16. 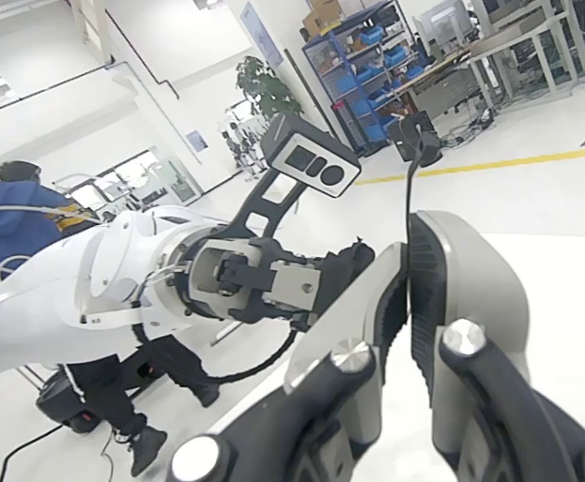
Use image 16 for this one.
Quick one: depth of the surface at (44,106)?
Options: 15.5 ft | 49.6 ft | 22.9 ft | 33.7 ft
22.9 ft
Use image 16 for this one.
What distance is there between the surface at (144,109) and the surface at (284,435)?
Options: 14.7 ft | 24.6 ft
24.6 ft
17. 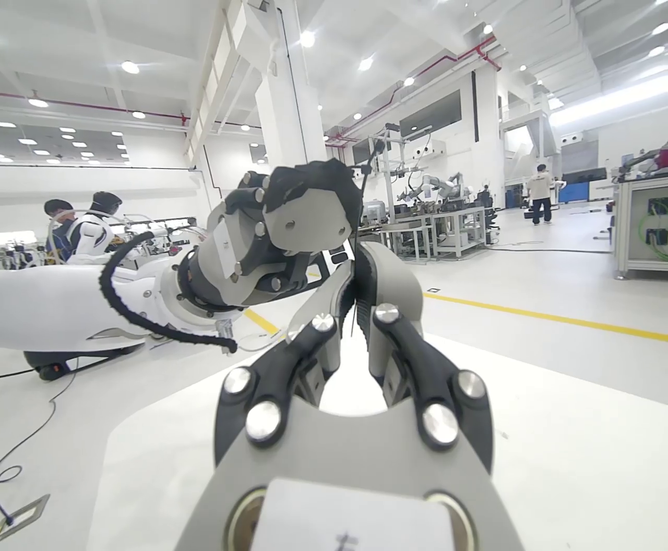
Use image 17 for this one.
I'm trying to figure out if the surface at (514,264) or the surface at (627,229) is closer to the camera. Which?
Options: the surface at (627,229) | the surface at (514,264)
the surface at (627,229)
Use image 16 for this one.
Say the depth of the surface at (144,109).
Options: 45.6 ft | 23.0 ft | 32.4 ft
23.0 ft
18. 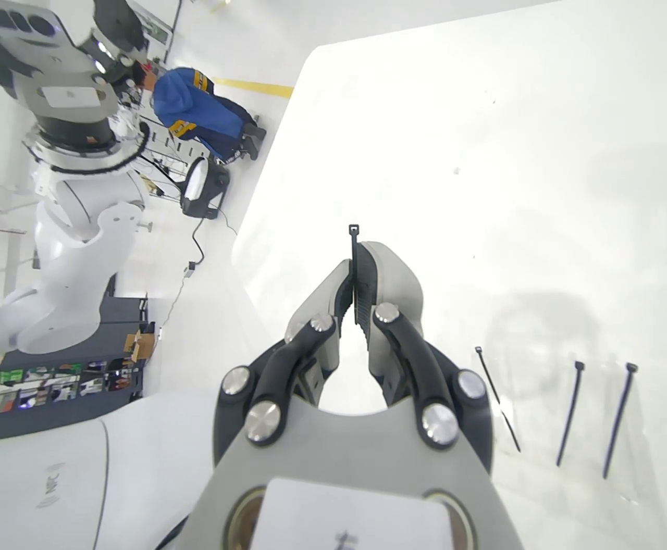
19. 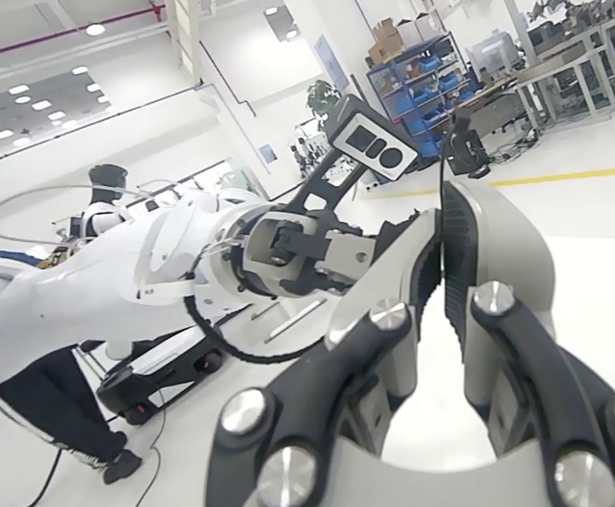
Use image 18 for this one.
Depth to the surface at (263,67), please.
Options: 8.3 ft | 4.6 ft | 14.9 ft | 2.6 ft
8.3 ft
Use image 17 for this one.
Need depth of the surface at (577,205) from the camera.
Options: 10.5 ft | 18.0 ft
18.0 ft
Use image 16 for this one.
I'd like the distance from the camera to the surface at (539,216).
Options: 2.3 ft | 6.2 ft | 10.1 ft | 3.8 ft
6.2 ft
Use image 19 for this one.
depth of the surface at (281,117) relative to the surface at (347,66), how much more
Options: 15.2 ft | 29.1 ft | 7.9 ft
7.9 ft
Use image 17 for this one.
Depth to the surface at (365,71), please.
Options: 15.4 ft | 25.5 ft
15.4 ft
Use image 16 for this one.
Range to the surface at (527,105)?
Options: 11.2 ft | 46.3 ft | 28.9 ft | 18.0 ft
11.2 ft
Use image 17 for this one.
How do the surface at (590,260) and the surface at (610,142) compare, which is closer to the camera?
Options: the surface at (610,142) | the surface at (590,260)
the surface at (590,260)
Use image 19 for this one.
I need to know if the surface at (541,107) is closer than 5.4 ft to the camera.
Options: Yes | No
No
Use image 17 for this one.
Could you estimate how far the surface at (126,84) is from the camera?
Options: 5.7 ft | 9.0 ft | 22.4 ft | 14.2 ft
14.2 ft
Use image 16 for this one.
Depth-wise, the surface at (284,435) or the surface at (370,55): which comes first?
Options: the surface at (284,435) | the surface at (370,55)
the surface at (284,435)
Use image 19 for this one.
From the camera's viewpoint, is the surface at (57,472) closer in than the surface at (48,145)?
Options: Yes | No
Yes
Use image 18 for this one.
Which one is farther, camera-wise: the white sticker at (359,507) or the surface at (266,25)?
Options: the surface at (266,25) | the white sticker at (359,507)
the surface at (266,25)
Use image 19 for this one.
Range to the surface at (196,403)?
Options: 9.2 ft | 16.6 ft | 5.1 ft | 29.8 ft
9.2 ft
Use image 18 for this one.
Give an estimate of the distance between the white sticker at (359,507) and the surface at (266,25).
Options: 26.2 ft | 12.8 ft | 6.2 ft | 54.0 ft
12.8 ft
